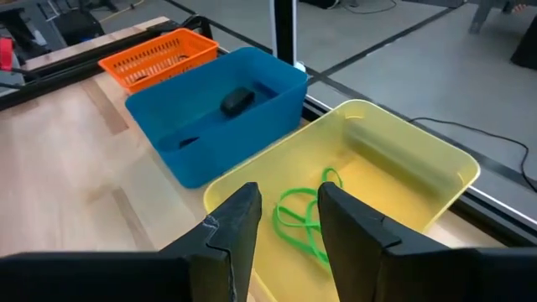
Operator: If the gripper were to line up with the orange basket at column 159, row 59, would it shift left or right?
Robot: left
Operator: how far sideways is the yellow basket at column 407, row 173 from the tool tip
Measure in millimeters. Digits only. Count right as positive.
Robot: 126
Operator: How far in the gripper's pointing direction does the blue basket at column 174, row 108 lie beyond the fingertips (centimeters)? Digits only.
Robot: 25.1
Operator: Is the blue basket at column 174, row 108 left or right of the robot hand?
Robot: left
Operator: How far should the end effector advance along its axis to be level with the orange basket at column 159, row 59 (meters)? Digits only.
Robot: 0.390
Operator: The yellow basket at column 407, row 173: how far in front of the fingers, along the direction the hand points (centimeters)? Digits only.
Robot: 14.3
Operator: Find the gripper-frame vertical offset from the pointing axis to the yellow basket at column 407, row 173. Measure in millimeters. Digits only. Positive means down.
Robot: 60
